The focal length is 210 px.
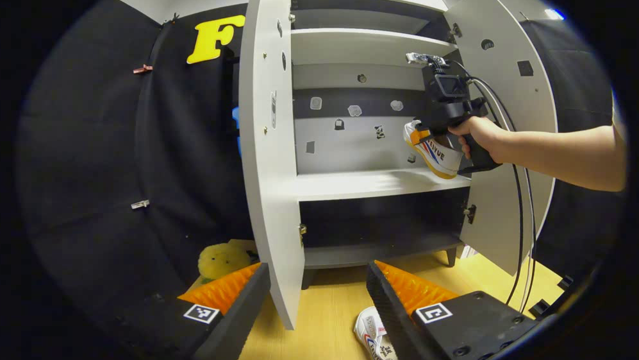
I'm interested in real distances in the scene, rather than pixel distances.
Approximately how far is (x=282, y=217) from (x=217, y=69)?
788 millimetres

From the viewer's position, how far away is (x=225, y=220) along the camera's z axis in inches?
32.29

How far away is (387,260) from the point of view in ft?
1.417

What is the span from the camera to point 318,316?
1.239 ft

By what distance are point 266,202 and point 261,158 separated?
0.056 m

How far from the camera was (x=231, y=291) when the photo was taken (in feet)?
0.341

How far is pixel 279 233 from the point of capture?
26.5 centimetres

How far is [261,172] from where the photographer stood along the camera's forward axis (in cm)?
21.1

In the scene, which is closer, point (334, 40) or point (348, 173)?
point (334, 40)

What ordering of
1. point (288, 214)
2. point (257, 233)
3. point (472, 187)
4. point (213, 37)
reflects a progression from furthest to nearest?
point (213, 37), point (472, 187), point (288, 214), point (257, 233)

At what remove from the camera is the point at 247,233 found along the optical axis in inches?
33.12

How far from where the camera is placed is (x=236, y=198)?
797 millimetres

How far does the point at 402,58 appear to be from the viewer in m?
0.540

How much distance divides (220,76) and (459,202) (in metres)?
1.013

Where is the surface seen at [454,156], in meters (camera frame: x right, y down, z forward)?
(0.297, -0.053, 0.378)

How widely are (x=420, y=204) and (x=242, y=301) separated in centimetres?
74.7

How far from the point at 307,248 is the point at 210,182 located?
536 mm

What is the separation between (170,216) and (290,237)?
32.09 inches

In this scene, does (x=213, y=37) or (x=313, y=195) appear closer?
(x=313, y=195)

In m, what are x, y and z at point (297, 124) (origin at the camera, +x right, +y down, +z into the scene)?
(-0.071, -0.204, 0.644)

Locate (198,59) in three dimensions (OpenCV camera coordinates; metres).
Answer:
(-0.546, -0.603, 0.642)

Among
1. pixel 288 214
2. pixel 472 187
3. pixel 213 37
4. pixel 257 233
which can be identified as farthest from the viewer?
pixel 213 37
